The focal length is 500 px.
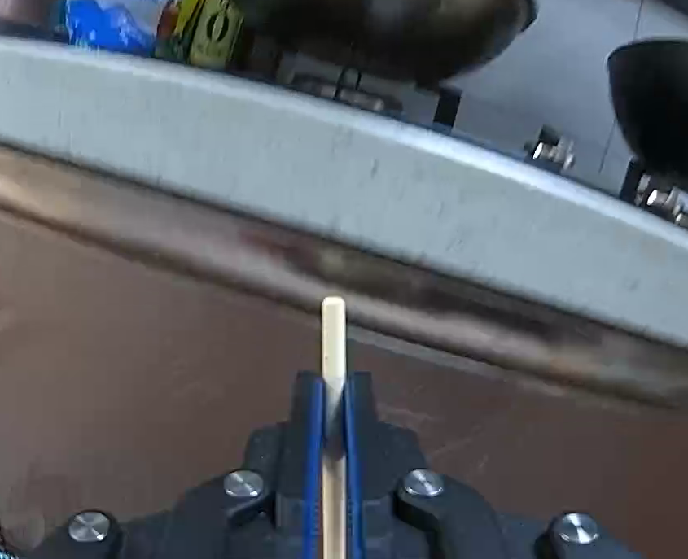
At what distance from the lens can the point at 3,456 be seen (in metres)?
0.248

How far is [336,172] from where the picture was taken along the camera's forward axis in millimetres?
177

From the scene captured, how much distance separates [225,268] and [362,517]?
138 millimetres

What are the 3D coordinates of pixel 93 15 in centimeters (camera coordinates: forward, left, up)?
(36.9, 23.0, 24.0)

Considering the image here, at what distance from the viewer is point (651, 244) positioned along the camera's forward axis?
174 mm

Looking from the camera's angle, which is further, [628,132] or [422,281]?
[628,132]

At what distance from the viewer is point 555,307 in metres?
0.188

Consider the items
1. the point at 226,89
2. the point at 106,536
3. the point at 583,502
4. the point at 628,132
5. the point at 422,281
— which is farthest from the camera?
the point at 628,132

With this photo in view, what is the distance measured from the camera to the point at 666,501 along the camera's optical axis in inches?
8.69

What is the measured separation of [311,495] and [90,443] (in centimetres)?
21.0

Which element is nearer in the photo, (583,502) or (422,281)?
(422,281)

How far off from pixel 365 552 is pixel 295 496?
0.016 m

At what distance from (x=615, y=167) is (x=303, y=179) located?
72.7 cm

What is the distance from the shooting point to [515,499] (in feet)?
0.728

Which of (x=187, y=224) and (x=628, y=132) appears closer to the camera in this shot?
(x=187, y=224)

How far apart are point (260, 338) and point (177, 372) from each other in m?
0.045

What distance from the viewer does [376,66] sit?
0.439m

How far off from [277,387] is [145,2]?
41.8 cm

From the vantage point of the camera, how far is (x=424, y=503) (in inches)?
2.93

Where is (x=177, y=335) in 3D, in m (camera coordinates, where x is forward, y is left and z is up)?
(0.208, 0.072, -0.025)

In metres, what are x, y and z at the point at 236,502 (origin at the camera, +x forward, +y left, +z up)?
(0.075, 0.017, -0.036)

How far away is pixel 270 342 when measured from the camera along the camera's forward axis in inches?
8.06

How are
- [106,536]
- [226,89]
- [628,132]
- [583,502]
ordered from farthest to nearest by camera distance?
[628,132] > [583,502] > [226,89] > [106,536]
